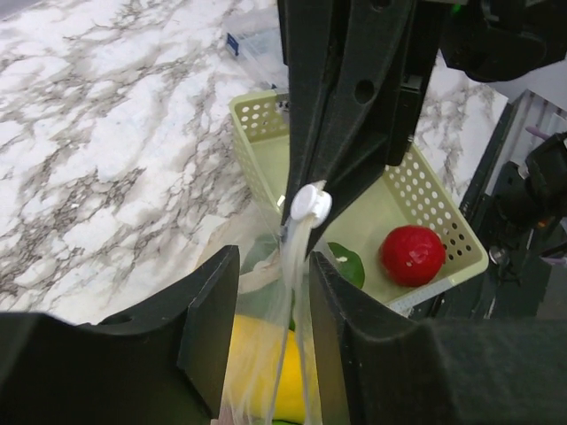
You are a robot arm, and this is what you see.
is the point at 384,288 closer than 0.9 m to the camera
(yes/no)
Yes
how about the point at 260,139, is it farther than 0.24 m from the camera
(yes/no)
Yes
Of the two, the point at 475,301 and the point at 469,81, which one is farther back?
The point at 469,81
